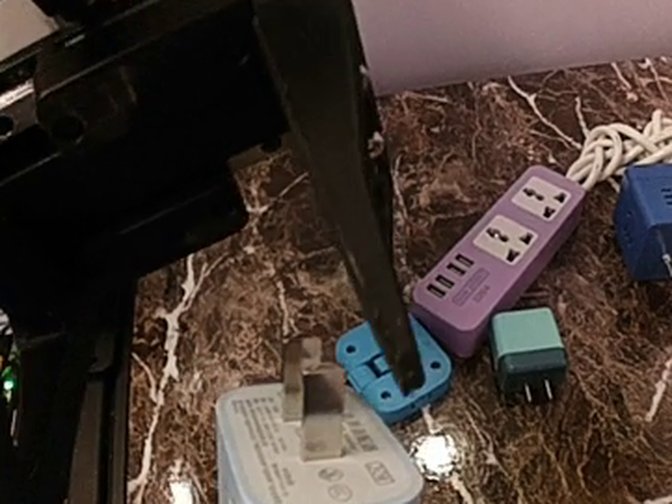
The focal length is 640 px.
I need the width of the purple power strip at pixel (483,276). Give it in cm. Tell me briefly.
Just about 5.3 cm.
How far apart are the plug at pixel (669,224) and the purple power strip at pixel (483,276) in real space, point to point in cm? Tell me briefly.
About 12.9 cm.
